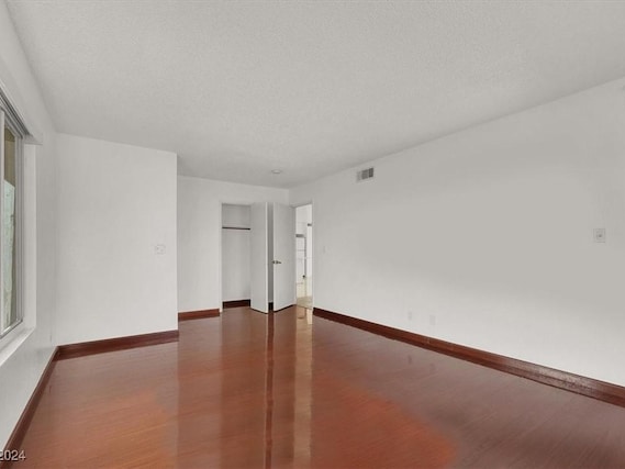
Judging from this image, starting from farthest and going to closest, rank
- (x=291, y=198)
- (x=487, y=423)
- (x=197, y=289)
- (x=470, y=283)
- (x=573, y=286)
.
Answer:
(x=291, y=198) → (x=197, y=289) → (x=470, y=283) → (x=573, y=286) → (x=487, y=423)

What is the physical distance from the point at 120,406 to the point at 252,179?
425 centimetres

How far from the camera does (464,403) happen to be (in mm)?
2478

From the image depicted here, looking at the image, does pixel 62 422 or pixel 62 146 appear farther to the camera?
pixel 62 146

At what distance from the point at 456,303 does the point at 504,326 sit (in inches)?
21.4

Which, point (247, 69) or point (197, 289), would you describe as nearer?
point (247, 69)

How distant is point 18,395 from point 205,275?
3.69 m

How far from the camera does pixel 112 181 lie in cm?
401

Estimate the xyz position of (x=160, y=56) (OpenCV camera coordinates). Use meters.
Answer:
(-1.05, -1.24, 2.22)

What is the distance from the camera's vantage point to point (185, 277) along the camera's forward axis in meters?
5.56

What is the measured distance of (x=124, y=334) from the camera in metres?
4.00

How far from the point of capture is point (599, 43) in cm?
210

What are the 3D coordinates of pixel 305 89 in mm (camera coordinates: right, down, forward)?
(-54, -1223, 2682)

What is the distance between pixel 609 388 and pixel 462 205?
202cm

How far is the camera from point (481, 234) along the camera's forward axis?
11.3 feet

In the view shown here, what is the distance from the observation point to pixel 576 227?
9.00 feet

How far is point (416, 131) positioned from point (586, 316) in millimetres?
2398

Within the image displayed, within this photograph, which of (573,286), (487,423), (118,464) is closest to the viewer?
(118,464)

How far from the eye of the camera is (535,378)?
9.50ft

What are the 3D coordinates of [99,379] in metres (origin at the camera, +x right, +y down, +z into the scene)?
(-1.97, 1.34, 2.97)

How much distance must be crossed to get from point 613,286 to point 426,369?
5.61 feet

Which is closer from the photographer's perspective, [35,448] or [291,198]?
[35,448]

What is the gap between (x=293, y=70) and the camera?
94.5 inches
